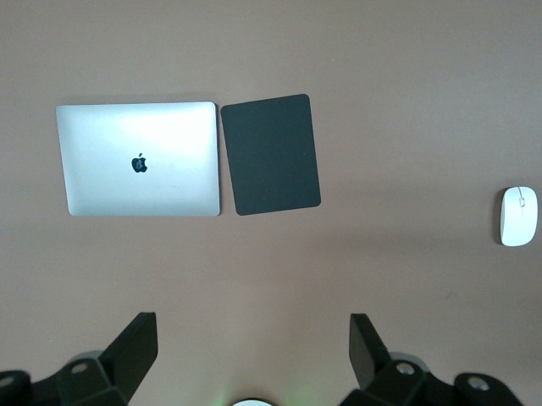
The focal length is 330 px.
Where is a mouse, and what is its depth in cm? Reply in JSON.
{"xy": [520, 205], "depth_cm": 59.0}
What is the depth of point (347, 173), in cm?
61.4
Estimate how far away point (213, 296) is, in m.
0.671
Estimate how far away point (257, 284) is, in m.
0.662
